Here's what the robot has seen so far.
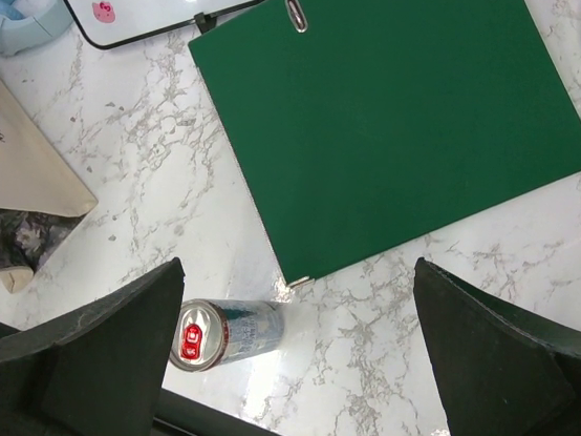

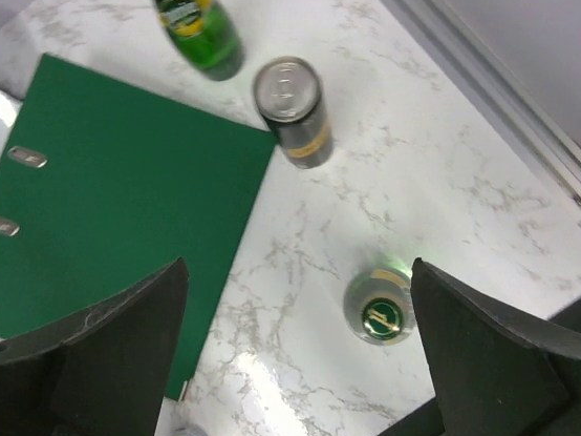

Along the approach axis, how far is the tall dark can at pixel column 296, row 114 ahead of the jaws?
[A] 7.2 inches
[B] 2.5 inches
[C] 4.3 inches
[A] 7.2 inches
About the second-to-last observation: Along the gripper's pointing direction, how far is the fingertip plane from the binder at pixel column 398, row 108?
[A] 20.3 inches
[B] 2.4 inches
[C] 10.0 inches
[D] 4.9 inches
[C] 10.0 inches
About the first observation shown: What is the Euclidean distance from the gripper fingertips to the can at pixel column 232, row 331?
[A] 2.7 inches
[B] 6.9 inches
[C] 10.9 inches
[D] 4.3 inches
[B] 6.9 inches
